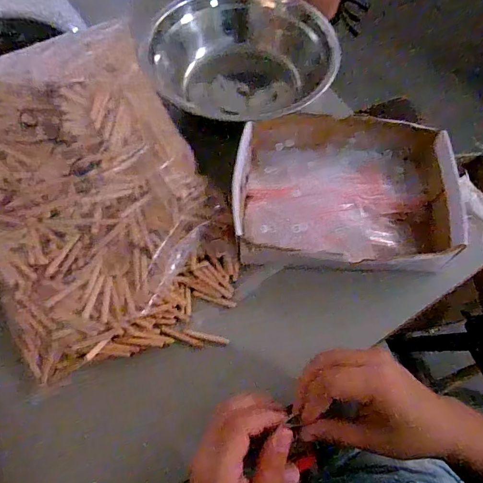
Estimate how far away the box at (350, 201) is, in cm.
43.6
